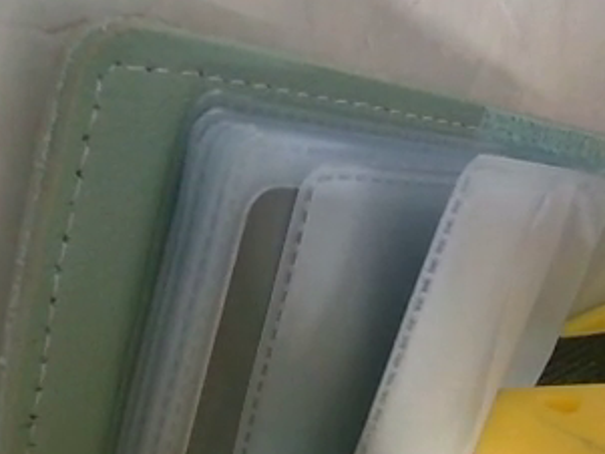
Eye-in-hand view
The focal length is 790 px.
**Question:** How far away does the point at (398, 25) sit from the point where this was shot?
A: 44mm
B: 92mm
**Answer:** B

**Question:** Give me the direct distance from the point at (425, 452) to the point at (316, 396).
A: 28mm
B: 50mm
**Answer:** A

**Question:** Is the camera more than 40mm away from the point at (388, 225)?
A: Yes
B: No
**Answer:** A

**Question:** camera to the point at (425, 452) distance pls
A: 112mm
B: 210mm
**Answer:** A

**Question:** Please tell me the depth of the point at (151, 97) as seen from the camera.
A: 132mm
B: 73mm
**Answer:** B

**Question:** So how far is the point at (388, 225) from the point at (75, 314)?
A: 23mm
B: 37mm
**Answer:** B

**Question:** Find out if the point at (316, 396) is farther than 61mm from the camera
A: No
B: Yes
**Answer:** B

